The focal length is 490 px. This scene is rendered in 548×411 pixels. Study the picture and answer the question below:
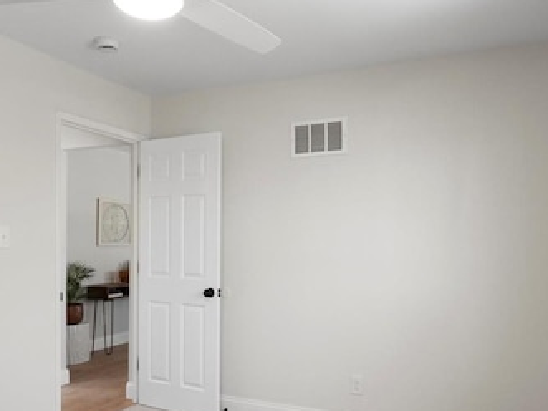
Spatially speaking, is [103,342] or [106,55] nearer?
[106,55]

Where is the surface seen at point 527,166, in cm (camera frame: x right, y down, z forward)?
(147, -22, 284)

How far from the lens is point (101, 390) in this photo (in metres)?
4.15

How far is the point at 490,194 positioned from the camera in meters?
2.91

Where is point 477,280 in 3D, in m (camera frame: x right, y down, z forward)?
(1.23, 0.46, 2.89)

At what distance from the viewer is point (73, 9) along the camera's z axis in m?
2.62

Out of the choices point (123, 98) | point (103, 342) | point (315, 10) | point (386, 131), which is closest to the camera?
point (315, 10)

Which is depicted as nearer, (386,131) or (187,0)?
(187,0)

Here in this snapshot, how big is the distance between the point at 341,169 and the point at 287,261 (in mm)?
739

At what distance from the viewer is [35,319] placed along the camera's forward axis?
3056mm

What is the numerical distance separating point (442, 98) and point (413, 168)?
1.50 feet

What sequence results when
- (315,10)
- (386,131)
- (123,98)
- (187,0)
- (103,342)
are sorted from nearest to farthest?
(187,0) → (315,10) → (386,131) → (123,98) → (103,342)

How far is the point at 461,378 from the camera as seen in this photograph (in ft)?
9.44

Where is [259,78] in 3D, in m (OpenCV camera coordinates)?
(-0.10, -0.89, 3.62)

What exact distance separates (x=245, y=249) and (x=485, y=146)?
176cm

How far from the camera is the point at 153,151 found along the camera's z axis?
12.8 feet

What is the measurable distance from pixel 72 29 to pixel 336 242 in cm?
201

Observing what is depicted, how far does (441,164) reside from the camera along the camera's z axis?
3.05 meters

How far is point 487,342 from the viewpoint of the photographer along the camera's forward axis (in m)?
2.83

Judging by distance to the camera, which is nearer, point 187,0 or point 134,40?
point 187,0

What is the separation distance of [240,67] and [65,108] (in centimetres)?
119

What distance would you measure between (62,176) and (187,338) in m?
1.50

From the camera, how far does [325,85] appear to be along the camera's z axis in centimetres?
345
